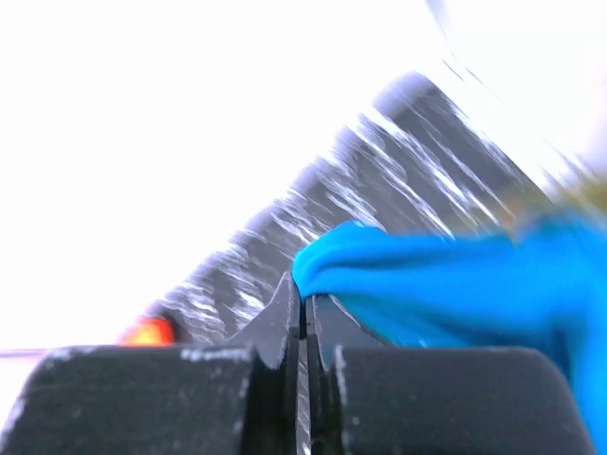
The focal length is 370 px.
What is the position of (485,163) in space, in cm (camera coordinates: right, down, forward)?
(30.5, -11.7, 63.4)

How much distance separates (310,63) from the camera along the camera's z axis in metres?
0.614

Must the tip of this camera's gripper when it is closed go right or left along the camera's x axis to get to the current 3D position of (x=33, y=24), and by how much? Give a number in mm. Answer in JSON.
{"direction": "left", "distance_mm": 321}

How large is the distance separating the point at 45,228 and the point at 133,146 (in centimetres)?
24.3

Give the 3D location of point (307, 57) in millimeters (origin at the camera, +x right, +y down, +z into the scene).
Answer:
(1, -284, 602)

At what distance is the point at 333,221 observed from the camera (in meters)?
0.791

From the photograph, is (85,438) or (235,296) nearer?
(85,438)

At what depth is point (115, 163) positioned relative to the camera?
623 mm

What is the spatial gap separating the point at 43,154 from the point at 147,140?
0.151 m

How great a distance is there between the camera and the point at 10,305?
0.798m

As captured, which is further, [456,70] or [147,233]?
[147,233]

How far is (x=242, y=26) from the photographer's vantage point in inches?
20.59

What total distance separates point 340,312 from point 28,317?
3.328 feet

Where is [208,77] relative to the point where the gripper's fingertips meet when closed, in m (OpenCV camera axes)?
(-0.150, -0.256, 0.416)

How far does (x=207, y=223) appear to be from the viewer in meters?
0.835

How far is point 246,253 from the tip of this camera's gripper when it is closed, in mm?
788

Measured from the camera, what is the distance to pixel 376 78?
27.11 inches

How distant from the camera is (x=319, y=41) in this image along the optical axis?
586 millimetres

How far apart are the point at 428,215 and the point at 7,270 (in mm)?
812

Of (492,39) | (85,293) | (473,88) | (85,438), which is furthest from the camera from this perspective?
(85,293)

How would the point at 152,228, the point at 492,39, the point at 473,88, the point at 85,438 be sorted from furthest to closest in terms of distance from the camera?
the point at 152,228
the point at 473,88
the point at 492,39
the point at 85,438

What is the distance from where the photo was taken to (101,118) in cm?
55.2

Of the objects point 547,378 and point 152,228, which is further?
point 152,228

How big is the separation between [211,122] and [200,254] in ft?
1.273

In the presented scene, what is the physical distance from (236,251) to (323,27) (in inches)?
22.05

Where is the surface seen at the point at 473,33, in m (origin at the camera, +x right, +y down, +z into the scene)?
(0.251, -0.298, 0.553)

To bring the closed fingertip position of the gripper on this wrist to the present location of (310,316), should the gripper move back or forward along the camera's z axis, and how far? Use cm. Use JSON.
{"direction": "back", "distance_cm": 5.1}
